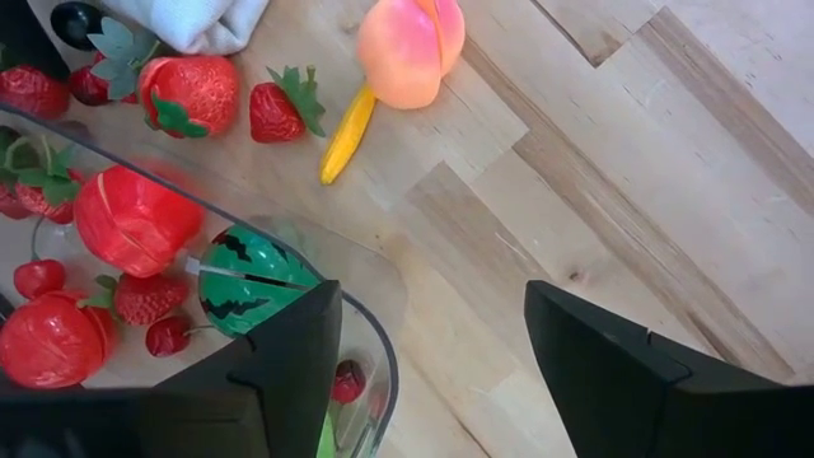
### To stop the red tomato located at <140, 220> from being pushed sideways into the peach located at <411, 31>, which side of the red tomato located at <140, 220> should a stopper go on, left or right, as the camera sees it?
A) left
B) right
B) right

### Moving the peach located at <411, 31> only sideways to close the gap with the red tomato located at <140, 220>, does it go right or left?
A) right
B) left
B) left

